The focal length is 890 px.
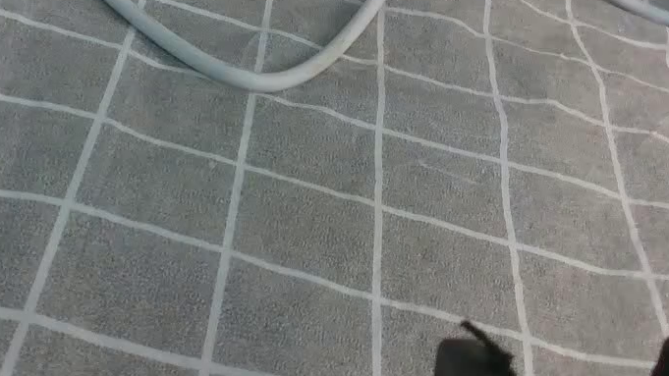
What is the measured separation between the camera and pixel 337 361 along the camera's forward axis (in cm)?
23.7

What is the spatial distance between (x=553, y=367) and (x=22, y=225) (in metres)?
0.159

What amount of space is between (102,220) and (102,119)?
4.0 cm

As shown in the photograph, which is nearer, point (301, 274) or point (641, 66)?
point (301, 274)

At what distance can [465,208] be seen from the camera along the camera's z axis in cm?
30.6

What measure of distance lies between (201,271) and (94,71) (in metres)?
0.081

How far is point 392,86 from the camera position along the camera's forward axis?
1.112ft

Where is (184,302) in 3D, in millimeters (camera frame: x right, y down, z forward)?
(-39, 30, 227)

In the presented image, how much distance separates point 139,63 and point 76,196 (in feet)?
0.215

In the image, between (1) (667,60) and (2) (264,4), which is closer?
(2) (264,4)

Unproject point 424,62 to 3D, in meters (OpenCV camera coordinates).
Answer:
(0.036, -0.050, 0.360)

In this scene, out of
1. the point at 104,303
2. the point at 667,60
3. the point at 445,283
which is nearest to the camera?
the point at 104,303

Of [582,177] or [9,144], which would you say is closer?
[9,144]

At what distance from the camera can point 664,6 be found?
0.476m

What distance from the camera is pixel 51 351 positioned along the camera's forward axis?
0.202 metres

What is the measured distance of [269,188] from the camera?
0.270m

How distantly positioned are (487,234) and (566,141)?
0.080 m

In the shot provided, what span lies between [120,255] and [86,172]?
0.030 m

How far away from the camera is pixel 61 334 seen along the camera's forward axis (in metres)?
0.206

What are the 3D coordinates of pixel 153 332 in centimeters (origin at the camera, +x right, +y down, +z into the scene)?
(-4.5, 3.6, 21.7)

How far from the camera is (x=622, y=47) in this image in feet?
1.427

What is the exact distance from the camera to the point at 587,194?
1.129 feet

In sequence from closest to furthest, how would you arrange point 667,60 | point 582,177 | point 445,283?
point 445,283 → point 582,177 → point 667,60
